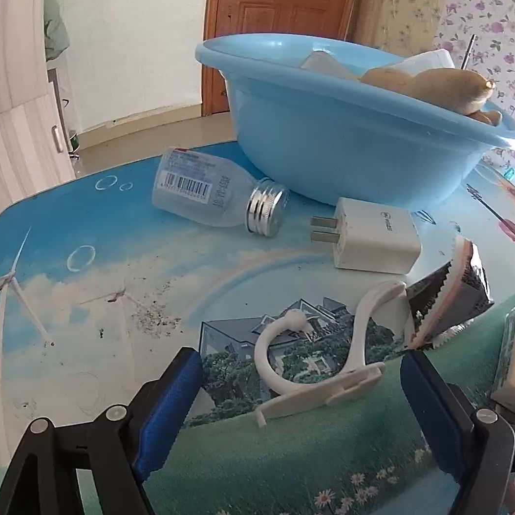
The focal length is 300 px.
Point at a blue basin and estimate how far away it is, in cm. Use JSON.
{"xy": [348, 150], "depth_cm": 14.3}
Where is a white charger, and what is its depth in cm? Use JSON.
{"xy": [372, 238], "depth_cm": 14.9}
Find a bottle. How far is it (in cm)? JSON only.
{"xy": [216, 191], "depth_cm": 15.3}
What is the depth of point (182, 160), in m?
0.155
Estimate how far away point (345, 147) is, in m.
0.142
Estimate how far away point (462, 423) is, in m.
0.067
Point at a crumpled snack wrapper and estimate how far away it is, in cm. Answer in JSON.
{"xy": [445, 301], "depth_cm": 11.8}
